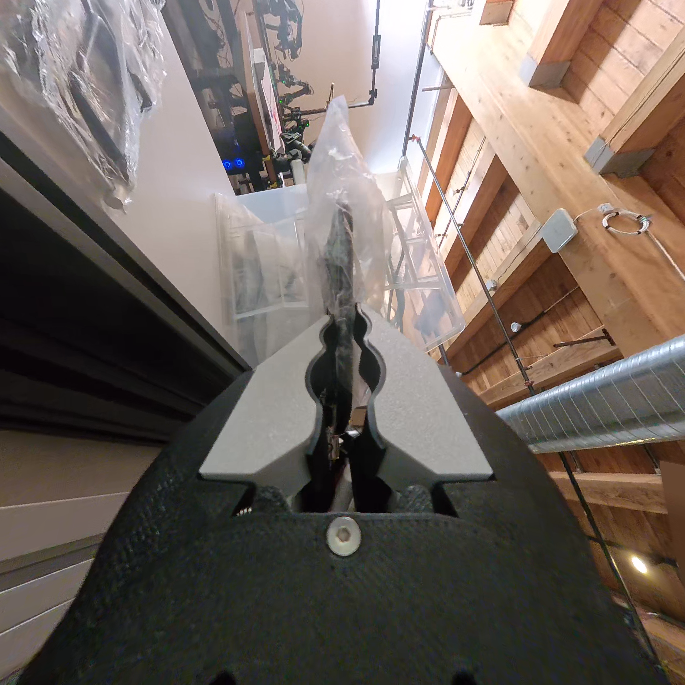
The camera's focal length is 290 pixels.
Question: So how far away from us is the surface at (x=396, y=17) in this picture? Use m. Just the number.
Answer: 3.241

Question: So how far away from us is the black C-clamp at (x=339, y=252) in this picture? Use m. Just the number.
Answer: 0.131

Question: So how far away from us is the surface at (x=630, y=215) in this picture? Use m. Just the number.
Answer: 2.012

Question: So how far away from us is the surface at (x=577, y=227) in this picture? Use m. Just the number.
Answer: 2.046

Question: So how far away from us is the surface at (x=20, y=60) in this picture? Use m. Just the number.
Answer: 0.148

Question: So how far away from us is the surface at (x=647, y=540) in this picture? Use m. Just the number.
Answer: 2.672

